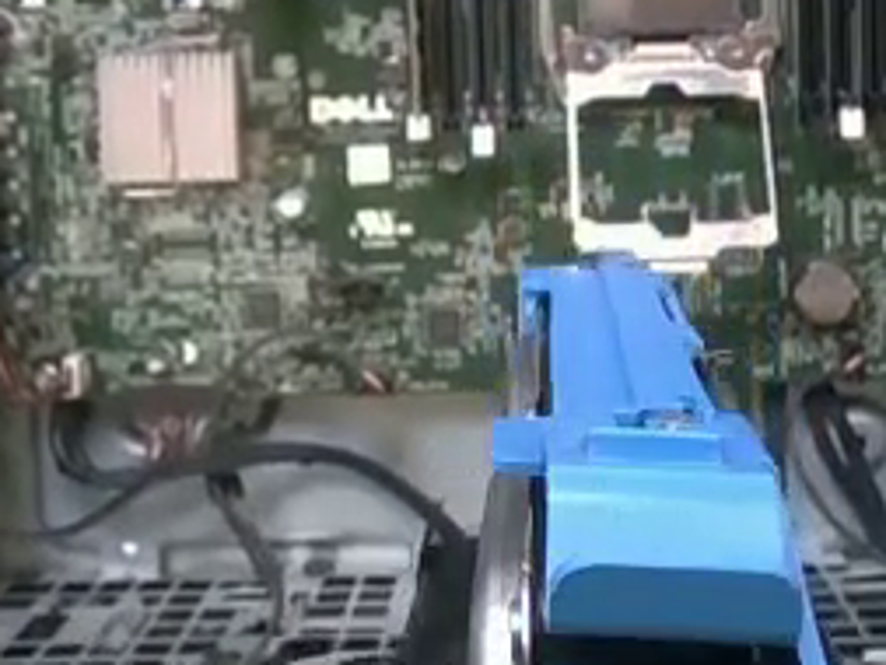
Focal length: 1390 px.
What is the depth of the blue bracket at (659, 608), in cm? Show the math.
True span ≈ 2.0 cm
Endpoints: (541, 617), (806, 598)
Span in the image = √((806 − 541)² + (617 − 598)²) = 266 px
Depth = focal length × true span / span in the image = 1390 × 2.0 / 266 = 10.5 cm
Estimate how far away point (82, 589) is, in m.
0.460
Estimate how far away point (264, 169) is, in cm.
45.1
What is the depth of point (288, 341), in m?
0.455
